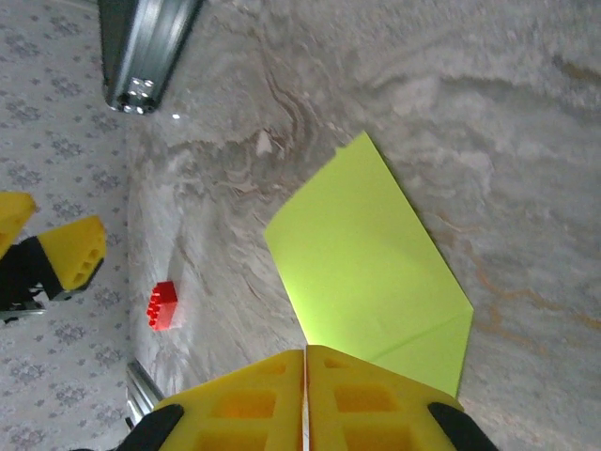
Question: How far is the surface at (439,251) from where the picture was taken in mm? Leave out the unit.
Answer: 153

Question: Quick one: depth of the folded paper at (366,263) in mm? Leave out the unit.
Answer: 186

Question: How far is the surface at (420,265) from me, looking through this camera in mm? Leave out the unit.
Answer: 160

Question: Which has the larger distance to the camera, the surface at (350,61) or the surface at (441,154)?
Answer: surface at (350,61)

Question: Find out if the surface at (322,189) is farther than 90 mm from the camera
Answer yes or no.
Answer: yes

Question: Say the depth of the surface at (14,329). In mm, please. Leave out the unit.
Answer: 630

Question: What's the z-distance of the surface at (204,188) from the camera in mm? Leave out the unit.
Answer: 369

